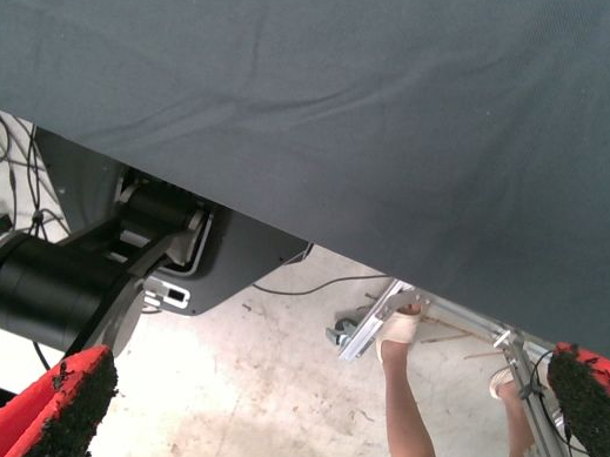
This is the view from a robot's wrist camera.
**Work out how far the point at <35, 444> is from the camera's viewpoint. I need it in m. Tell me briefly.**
The distance between the lens and the point at <35, 444> is 0.065 meters.

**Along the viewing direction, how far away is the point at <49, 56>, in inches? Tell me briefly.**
From the lens, the point at <49, 56> is about 9.4 inches away.

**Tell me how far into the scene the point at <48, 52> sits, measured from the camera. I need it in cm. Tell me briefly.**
The camera is separated from the point at <48, 52> by 23.7 centimeters.

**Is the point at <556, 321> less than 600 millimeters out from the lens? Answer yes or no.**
Yes.

